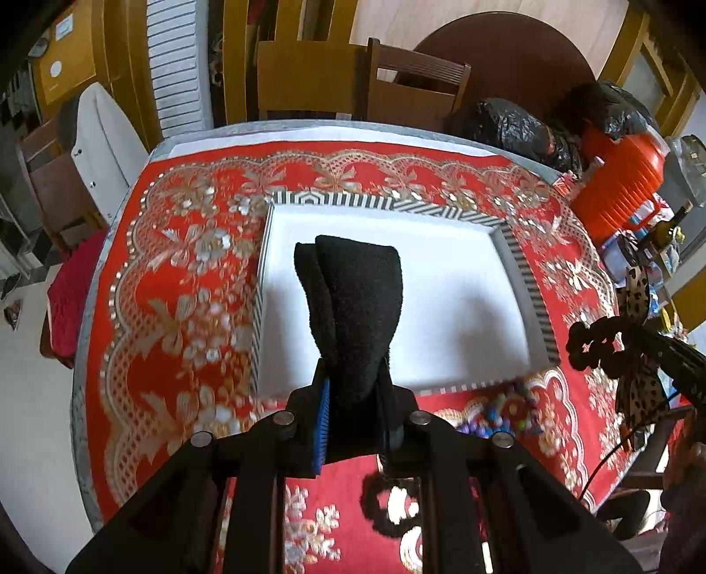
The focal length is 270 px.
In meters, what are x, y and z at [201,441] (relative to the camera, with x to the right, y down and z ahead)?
(-0.044, 0.042, 0.061)

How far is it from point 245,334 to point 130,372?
13.8 centimetres

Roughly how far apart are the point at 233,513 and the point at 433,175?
502 mm

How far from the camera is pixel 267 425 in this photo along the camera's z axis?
0.071 meters

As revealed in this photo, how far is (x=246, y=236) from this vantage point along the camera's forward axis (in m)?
0.301

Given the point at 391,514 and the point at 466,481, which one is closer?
the point at 466,481

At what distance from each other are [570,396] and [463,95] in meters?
1.019

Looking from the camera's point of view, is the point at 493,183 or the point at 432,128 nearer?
the point at 493,183

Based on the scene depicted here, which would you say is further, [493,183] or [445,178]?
[493,183]

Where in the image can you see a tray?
[521,283]

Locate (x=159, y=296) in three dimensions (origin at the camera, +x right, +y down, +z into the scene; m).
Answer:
(-0.214, 0.001, 0.243)

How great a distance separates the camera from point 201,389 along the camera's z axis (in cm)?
21.0

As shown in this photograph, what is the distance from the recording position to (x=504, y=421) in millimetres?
241

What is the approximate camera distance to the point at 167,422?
186 millimetres

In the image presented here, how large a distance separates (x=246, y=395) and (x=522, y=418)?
0.295m

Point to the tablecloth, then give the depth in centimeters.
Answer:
[185,283], 25.7 centimeters

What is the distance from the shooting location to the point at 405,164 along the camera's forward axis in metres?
0.436

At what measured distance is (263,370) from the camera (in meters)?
0.230

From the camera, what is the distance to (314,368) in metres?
0.240
